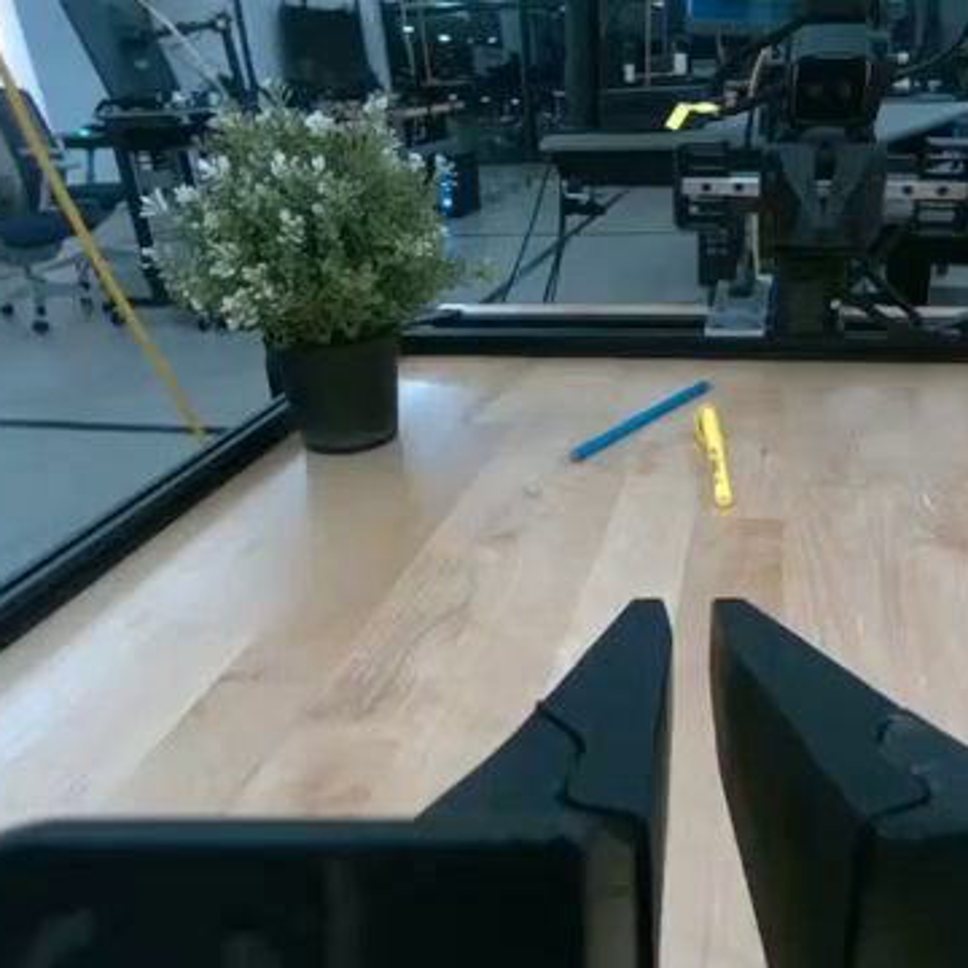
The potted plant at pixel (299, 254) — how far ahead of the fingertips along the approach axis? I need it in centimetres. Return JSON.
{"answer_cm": 39.8}
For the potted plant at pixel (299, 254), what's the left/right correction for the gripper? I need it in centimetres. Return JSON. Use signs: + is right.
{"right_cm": -18.6}
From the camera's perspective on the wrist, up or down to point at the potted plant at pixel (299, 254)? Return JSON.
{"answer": "up"}
